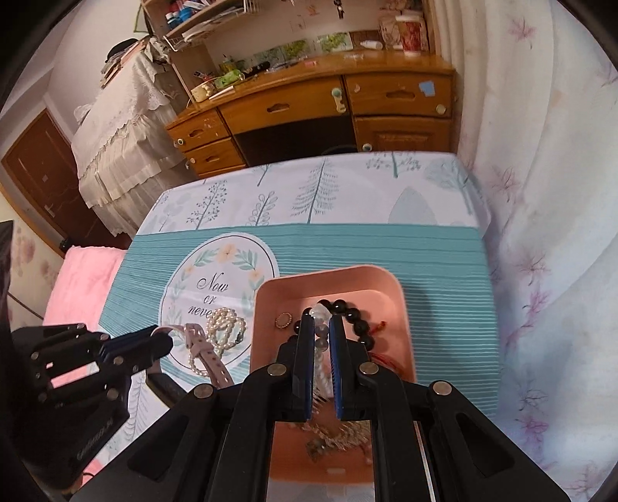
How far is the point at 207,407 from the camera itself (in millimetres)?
54

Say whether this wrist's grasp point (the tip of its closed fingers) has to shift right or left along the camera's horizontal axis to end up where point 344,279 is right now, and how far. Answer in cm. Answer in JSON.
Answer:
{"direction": "right", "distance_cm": 2.2}

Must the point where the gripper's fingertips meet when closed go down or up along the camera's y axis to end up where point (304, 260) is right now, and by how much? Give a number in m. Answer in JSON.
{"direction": "up", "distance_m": 0.043}

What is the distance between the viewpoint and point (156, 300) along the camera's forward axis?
31.2cm

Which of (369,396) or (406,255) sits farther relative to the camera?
(406,255)

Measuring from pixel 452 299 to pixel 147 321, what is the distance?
41.6 centimetres

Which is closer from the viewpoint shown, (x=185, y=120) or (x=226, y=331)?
(x=226, y=331)

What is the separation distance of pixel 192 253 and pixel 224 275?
0.095 metres

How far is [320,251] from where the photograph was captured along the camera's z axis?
277mm

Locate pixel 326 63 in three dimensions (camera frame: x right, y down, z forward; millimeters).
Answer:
(28, -727, 617)

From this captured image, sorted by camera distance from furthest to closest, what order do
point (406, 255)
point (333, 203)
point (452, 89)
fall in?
point (452, 89), point (333, 203), point (406, 255)

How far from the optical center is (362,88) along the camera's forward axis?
57.2 centimetres

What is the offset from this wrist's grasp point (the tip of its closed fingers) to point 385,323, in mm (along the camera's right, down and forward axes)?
(61, 17, 82)

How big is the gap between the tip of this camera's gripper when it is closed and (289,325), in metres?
0.111

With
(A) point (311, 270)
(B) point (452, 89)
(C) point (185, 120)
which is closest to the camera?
(A) point (311, 270)

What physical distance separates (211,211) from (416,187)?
1.106ft

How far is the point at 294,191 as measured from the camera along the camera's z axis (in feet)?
1.142

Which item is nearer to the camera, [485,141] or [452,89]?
[485,141]

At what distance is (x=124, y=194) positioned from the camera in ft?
3.590

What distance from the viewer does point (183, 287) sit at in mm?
308

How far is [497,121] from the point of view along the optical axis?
0.294 m

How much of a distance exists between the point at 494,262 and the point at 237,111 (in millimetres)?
946

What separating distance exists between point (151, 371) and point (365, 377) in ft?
0.481

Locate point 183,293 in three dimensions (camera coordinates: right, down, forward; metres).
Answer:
(-0.196, 0.040, 0.302)

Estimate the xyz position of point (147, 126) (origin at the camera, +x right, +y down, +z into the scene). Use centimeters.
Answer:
(-85.5, -70.0, 79.1)

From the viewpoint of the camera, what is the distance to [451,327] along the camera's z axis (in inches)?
7.64

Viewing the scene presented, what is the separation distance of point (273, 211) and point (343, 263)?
0.144 meters
